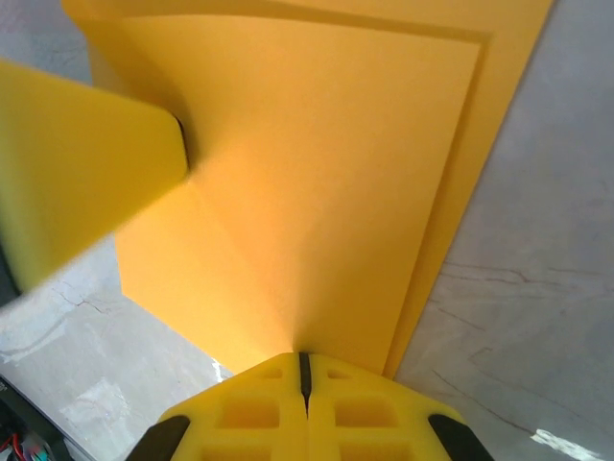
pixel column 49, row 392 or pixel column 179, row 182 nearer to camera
pixel column 179, row 182

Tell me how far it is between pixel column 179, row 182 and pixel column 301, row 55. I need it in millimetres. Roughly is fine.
approx. 38 millimeters

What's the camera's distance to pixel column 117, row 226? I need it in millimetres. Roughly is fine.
approx. 65 millimeters

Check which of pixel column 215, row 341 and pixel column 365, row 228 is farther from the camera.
pixel column 215, row 341

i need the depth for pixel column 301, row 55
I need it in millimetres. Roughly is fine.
approx. 60 millimeters

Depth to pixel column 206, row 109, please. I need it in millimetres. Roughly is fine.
approx. 75 millimeters

